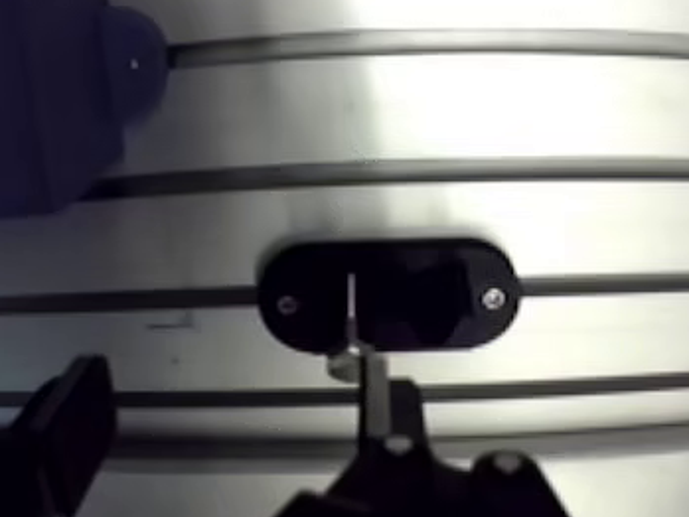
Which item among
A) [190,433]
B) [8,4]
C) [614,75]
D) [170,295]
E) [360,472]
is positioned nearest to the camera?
[360,472]

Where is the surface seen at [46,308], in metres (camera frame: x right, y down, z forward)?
(-0.133, 0.021, 0.319)

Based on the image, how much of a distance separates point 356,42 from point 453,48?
0.117 ft

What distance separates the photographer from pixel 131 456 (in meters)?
0.336

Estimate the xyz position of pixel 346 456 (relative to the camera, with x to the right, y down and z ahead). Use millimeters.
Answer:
(1, 89, 332)

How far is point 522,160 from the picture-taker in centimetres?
28.7

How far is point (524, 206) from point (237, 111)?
11.6 cm

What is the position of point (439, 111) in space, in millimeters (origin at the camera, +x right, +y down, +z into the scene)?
(35, -55, 277)

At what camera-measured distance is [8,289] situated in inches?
12.25

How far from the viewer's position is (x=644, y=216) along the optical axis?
28.9 centimetres

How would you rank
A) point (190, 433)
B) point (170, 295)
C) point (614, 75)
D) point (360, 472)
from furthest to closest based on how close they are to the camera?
point (190, 433)
point (170, 295)
point (614, 75)
point (360, 472)

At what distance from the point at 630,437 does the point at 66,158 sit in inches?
10.52

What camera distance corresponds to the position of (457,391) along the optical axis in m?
0.326

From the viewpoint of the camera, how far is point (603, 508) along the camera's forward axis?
0.331 meters

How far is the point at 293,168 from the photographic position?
0.959 feet

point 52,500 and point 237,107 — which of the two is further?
point 237,107

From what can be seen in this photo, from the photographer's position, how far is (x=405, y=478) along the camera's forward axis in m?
0.119

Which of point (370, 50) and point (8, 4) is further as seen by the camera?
point (370, 50)

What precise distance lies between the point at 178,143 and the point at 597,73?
0.528 feet

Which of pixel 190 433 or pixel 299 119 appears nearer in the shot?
pixel 299 119

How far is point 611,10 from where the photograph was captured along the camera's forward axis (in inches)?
10.15

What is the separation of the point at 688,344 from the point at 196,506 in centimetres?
23.8

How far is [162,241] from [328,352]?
0.266 ft
